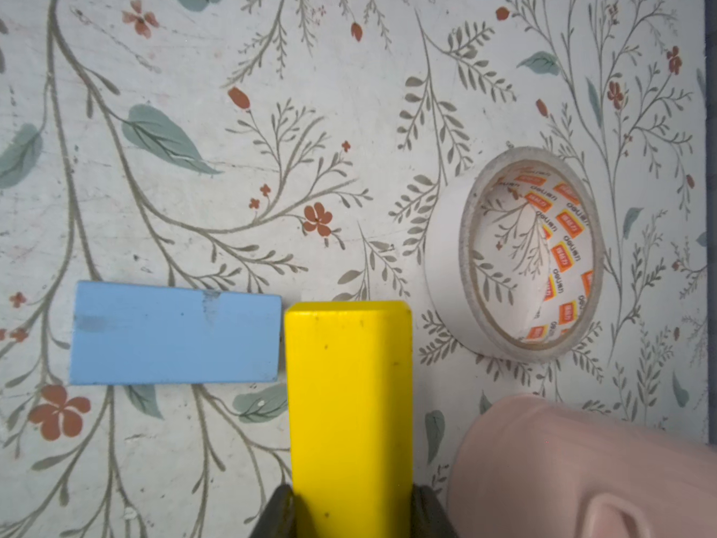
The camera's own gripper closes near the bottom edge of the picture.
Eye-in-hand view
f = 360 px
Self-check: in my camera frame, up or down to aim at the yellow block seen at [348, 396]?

Up

